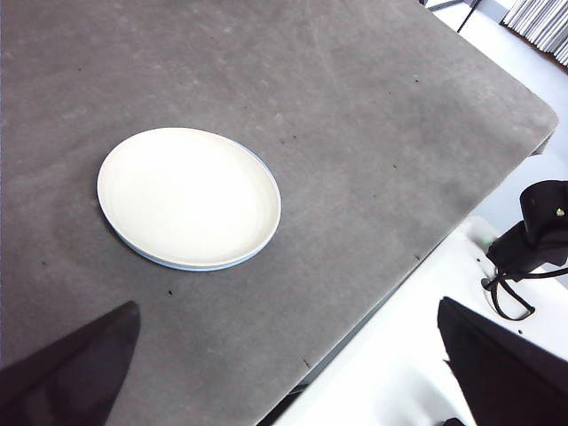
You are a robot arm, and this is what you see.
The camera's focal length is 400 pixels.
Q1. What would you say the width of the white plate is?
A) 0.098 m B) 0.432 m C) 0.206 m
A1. C) 0.206 m

